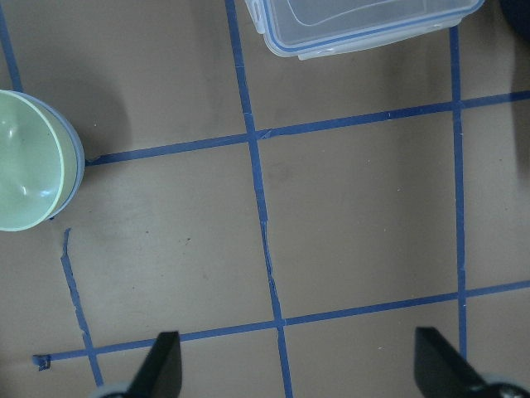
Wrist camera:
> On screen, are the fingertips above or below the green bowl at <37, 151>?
In the image, the fingertips are below the green bowl at <37, 151>.
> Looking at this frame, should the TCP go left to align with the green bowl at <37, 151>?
Yes.
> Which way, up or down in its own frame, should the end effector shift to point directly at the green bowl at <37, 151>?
It's up.
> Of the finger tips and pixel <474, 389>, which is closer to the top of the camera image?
The finger tips are closer to the top edge than pixel <474, 389>.
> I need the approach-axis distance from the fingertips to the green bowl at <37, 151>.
28.0 cm or so.
